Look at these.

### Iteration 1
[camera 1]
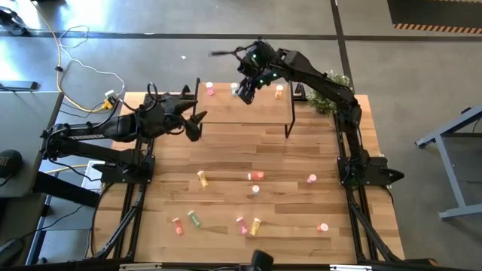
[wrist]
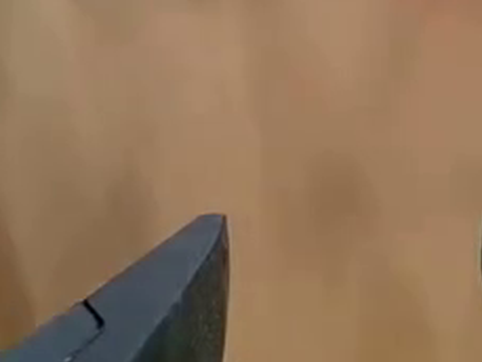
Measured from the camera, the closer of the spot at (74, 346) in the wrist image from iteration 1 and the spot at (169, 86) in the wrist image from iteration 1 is the spot at (74, 346) in the wrist image from iteration 1.

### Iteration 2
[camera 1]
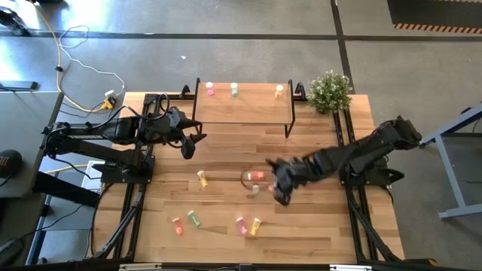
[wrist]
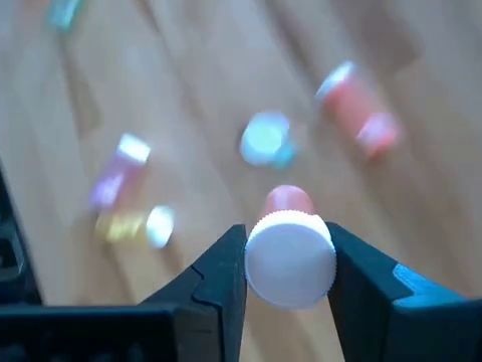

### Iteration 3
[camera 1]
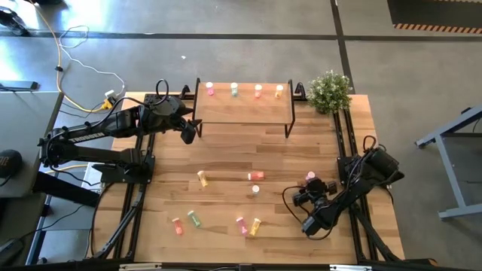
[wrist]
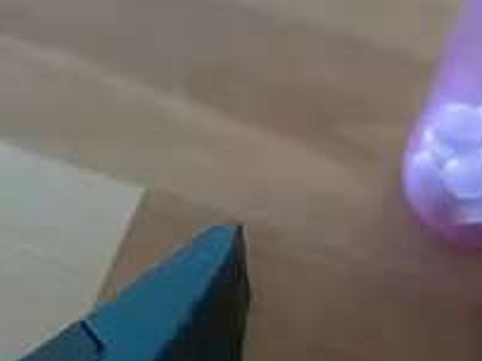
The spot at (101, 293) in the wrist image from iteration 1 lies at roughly 3.1 inches from the camera.
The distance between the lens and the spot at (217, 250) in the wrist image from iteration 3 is 3.8 inches.
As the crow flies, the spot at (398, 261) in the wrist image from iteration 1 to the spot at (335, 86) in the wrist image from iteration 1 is 2.9 inches.
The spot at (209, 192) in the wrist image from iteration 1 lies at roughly 10.3 inches from the camera.
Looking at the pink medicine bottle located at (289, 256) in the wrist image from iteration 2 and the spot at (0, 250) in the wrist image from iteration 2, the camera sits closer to the pink medicine bottle located at (289, 256) in the wrist image from iteration 2.
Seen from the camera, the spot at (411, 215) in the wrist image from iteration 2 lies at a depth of 9.2 inches.
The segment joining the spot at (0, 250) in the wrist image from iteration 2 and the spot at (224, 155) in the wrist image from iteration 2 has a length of 9.2 inches.
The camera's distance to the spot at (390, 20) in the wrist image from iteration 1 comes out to 10.7 inches.
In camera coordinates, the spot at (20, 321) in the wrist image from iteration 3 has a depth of 4.3 inches.
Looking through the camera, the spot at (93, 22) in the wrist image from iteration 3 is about 5.0 inches away.
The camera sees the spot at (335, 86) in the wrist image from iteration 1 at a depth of 10.5 inches.
